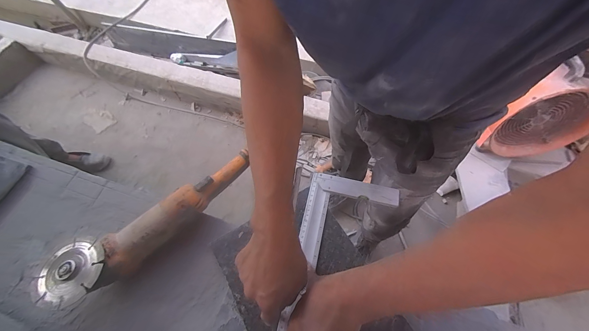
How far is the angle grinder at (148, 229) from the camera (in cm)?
46.5
